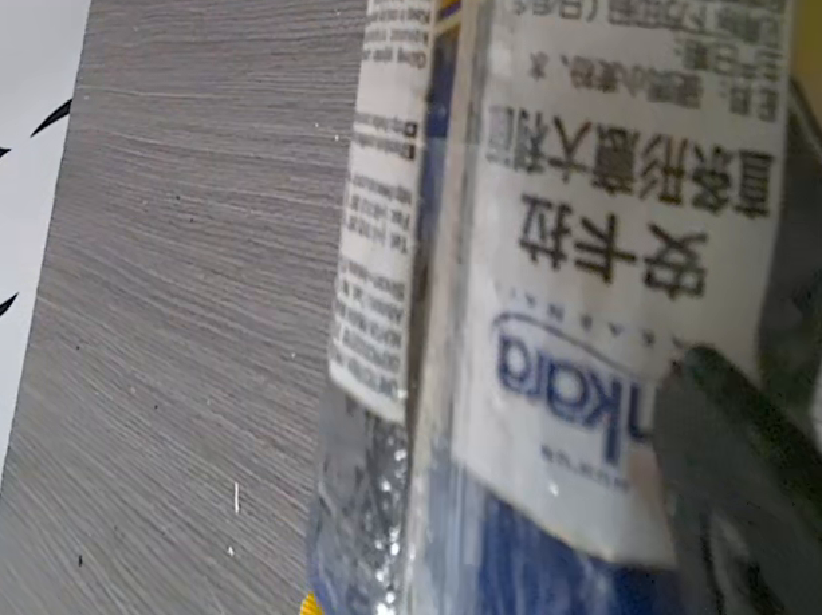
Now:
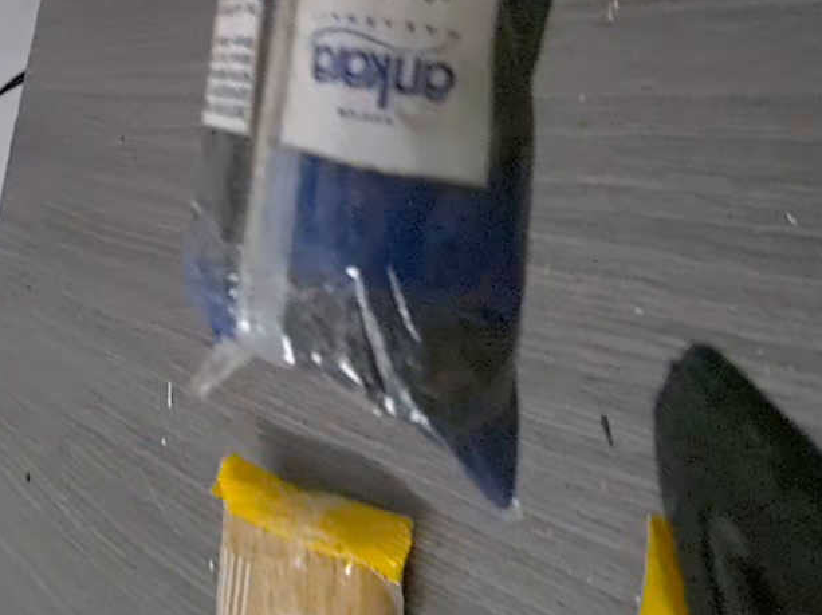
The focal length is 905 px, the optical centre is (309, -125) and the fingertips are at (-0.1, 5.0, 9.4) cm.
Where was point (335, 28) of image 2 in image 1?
[531, 319]
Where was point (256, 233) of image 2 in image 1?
[419, 575]
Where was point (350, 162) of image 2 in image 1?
[566, 537]
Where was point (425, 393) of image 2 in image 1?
out of view
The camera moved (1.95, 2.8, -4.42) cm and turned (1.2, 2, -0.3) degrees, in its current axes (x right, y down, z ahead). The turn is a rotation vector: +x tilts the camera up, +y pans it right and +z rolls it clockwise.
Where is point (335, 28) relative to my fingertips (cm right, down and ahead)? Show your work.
Match in image 1: (531, 319)
Lens distortion: small
Without the rotation = (531, 319) rotated by (-1.2, -2, 0.3) degrees = (498, 340)
Disparity in y = 340 - 28 = 312 px
Pixels from centre = 340 - (-125) = 465 px
Depth = (focal length * move down - pixels from centre * move ahead) / disparity = (905 * 2.8 - 465 * (-4.42)) / 312 = (2534 - (-2055.3)) / 312 = 4589.3 / 312 = 14.7 cm
Right of the camera ≈ 0.4 cm
Down from the camera ≈ 2.3 cm
From the fingertips = (right, down, depth) - fingertips = (0.4, 2.3, 14.7) - (-0.1, 5.0, 9.4) = (0.5, -2.7, 5.3) cm
Between the fingers? no
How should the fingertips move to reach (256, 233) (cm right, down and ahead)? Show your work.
Match in image 1: (419, 575)
Lens distortion: small
Without the rotation = (419, 575) rotated by (-1.2, -2, 0.3) degrees = (385, 604)
Disparity in y = 604 - 233 = 371 px
Pixels from centre = 604 - (-125) = 729 px
Depth = (focal length * move down - pixels from centre * move ahead) / disparity = (905 * 2.8 - 729 * (-4.42)) / 371 = (2534 - (-3222.18)) / 371 = 5756.18 / 371 = 15.5 cm
Right of the camera ≈ -0.9 cm
Down from the camera ≈ 5.8 cm
From the fingertips = (right, down, depth) - fingertips = (-0.9, 5.8, 15.5) - (-0.1, 5.0, 9.4) = (-0.8, 0.8, 6.1) cm
Between the fingers? no
